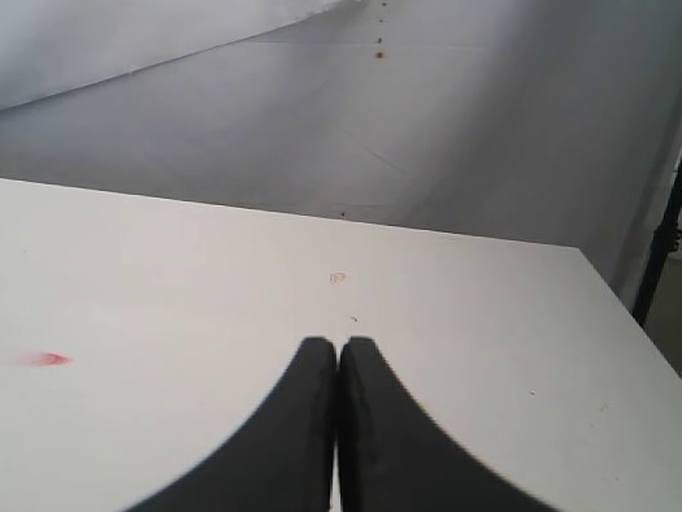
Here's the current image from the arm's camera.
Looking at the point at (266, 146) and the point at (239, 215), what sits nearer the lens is the point at (239, 215).
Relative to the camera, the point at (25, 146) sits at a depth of ninety-six centimetres.
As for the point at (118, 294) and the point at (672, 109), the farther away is the point at (672, 109).
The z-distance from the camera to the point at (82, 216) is sixty-four centimetres.
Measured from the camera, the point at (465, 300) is sixty centimetres away.
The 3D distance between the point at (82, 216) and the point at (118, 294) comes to fifteen centimetres.
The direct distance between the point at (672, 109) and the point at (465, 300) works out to fifty-eight centimetres.
